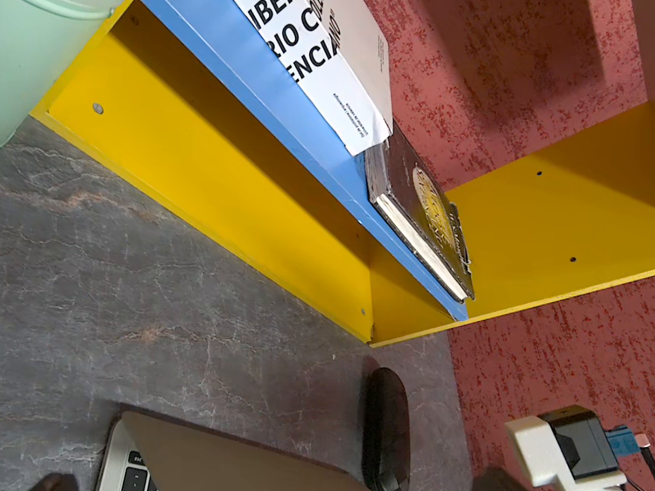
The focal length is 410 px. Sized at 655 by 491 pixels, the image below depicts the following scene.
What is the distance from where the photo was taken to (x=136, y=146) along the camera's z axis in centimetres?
35.0

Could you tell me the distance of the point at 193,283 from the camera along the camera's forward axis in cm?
37.0

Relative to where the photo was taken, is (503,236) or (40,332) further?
(503,236)

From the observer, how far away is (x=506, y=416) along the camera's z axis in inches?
34.42

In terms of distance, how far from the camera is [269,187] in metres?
0.51

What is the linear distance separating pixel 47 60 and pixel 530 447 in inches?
13.14

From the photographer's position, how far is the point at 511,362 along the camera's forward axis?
3.001 feet

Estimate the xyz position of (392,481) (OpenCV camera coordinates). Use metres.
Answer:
(0.073, 0.259, 0.490)

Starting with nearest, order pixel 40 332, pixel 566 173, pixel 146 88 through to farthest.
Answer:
pixel 40 332 → pixel 146 88 → pixel 566 173

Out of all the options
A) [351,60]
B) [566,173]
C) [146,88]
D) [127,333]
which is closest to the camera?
[127,333]

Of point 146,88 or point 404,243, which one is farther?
point 404,243

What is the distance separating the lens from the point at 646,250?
1.579ft

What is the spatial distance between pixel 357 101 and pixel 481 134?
38.3 cm

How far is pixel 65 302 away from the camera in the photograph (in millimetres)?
264

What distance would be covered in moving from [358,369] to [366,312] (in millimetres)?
84

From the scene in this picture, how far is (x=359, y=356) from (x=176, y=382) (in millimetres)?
317

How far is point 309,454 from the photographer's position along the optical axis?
0.43 meters

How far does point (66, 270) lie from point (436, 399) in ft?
2.21

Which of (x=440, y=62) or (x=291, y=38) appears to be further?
(x=440, y=62)

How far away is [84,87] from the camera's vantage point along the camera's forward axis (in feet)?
1.06

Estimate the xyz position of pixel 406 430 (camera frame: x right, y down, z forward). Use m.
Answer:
(0.097, 0.225, 0.545)

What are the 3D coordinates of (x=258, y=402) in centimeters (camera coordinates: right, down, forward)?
(-6.9, 14.2, 39.0)

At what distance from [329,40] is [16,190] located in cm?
24.8
